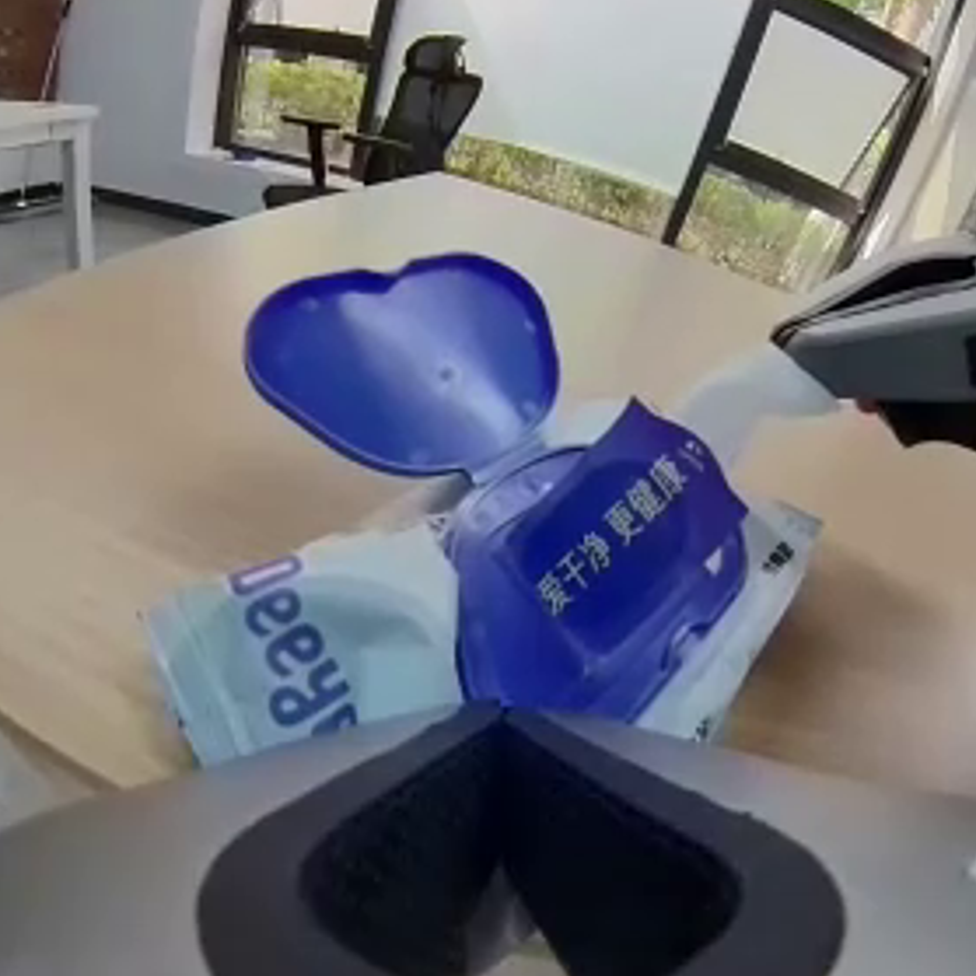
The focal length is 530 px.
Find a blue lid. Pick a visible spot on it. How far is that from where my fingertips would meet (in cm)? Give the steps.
Where the fingertips would meet: pixel (529, 695), depth ~ 11.0 cm
Blue lid: pixel (418, 372), depth ~ 15.9 cm
Forward = object depth - fingertip depth = 15.9 - 11.0 = 4.9 cm
Right of the fingertips ~ -3.1 cm
Down from the fingertips ~ -7.8 cm
Total distance = sqrt(forward**2 + right**2 + down**2) = sqrt(4.9**2 + (-3.1)**2 + (-7.8)**2) = 9.7 cm
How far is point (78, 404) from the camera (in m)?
0.182
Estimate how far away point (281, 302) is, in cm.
15.8
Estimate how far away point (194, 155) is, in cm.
243.5
